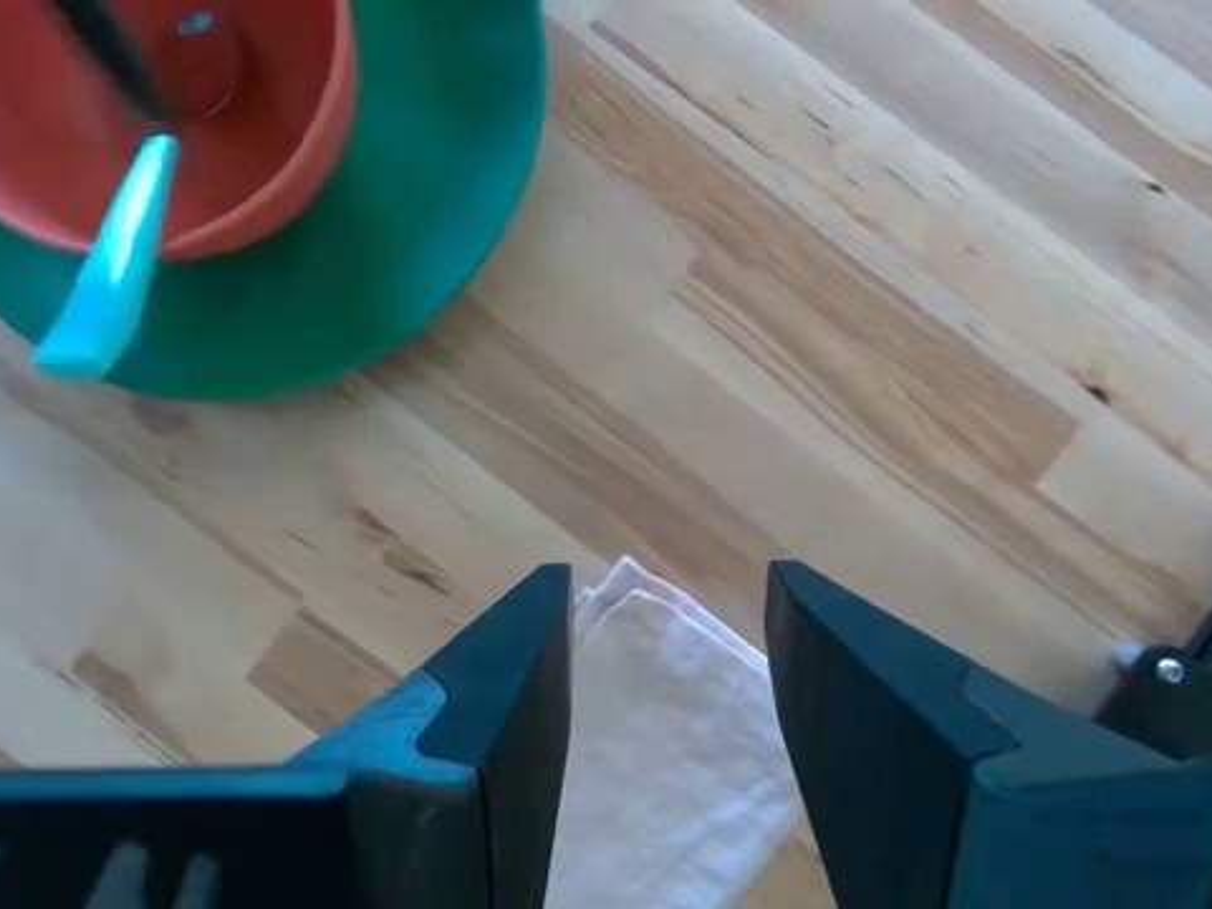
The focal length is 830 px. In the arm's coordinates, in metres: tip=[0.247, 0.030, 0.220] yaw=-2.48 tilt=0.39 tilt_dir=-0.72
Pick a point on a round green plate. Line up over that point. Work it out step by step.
Round green plate: pixel (273, 316)
Where the gripper would land: (671, 516)
Offset right in the picture ≈ -0.167 m
Offset up in the picture ≈ 0.083 m
Picture right, in the arm's axes = (cos(yaw), sin(yaw)) = (cos(-2.48), sin(-2.48)) = (-0.789, -0.614)
Picture up, in the arm's axes = (-sin(yaw), cos(yaw)) = (0.614, -0.789)
Move = offset right * picture right + offset up * picture up = -0.167 * (-0.789, -0.614) + 0.083 * (0.614, -0.789) = (0.183, 0.037) m
Goal = tip + move = (0.247, 0.030) + (0.183, 0.037) = (0.430, 0.067) m
Length of the move = sqrt(0.183^2 + 0.037^2) = 0.187 m
Lined up before the move (within 0.02 m)? 0.187 >= 0.02, so no
